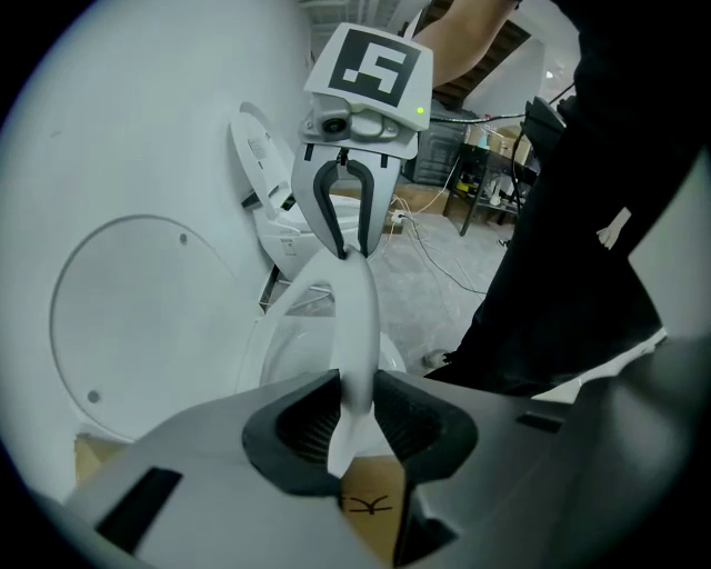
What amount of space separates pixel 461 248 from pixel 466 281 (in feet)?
1.37

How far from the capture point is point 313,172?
128 millimetres

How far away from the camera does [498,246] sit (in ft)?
4.64

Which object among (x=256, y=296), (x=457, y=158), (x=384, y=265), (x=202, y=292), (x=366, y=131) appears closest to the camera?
(x=366, y=131)

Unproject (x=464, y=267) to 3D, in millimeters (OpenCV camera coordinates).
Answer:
(887, -153, 1201)

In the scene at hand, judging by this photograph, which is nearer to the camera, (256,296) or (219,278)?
(219,278)

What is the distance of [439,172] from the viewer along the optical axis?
1544 mm

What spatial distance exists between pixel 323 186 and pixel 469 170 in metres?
2.30

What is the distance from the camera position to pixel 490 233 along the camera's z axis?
154.4 cm

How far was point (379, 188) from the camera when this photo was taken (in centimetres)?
14.0

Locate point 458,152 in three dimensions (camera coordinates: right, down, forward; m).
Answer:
(1.118, -1.444, 1.347)

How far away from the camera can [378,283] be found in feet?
3.56

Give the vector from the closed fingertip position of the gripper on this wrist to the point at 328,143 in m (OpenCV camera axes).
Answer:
(-0.030, -0.175, 0.006)

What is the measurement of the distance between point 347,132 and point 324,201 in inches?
2.49

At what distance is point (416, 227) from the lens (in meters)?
1.51

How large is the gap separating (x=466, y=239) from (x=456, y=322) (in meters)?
0.99

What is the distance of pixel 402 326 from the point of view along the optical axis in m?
0.90

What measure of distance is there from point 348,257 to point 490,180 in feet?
6.71

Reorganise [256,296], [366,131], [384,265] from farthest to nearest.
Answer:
[384,265] > [256,296] > [366,131]

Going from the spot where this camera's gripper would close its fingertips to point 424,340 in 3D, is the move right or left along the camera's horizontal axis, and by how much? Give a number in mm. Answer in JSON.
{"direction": "right", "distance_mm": 377}

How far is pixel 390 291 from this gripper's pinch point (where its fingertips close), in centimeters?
96.4

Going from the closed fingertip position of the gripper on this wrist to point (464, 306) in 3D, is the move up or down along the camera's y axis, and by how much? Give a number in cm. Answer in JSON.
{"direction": "down", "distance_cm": 7.7}

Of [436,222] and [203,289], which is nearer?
[203,289]

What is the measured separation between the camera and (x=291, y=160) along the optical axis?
0.84 meters

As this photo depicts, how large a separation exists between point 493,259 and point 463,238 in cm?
35.0

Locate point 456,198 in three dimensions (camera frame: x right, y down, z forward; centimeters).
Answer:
(113.1, -98.3, 157.4)
